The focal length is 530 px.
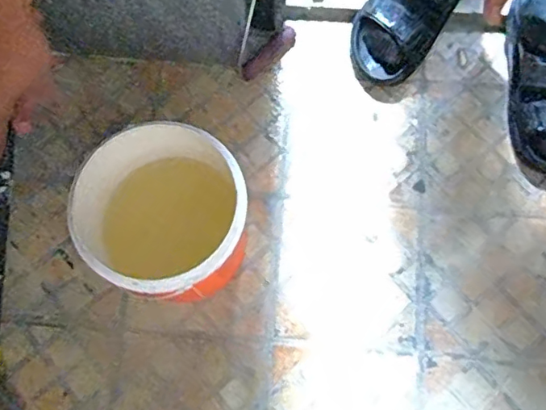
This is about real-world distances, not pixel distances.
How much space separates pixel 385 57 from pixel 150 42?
0.348 meters

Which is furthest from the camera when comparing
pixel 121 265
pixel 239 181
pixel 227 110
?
pixel 227 110

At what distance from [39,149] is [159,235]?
215mm

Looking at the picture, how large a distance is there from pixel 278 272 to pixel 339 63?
0.342 metres

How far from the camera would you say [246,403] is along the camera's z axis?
694 mm

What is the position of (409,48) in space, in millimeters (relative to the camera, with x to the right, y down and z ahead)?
(202, -233, 791)

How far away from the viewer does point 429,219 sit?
0.768m

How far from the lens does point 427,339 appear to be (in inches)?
28.47

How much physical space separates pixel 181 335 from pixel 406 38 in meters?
0.530

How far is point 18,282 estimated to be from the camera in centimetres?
72.2

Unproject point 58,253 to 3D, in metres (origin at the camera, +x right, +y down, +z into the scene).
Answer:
(-0.300, 0.067, 0.747)

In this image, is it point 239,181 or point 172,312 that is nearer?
point 239,181

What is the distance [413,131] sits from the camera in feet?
2.662

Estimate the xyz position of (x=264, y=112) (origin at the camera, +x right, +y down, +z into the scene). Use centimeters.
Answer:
(-1.3, -14.0, 81.1)

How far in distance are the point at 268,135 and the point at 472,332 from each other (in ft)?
1.317

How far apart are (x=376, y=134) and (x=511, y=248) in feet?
0.833

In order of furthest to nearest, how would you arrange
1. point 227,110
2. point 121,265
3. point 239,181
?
point 227,110, point 121,265, point 239,181

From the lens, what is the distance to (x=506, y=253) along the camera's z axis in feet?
2.482

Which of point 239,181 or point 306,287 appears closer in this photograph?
point 239,181

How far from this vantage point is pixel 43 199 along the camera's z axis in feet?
2.487

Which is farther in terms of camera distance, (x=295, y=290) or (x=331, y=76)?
(x=331, y=76)

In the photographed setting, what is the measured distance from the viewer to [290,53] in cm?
83.9

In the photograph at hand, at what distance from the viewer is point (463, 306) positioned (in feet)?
2.406
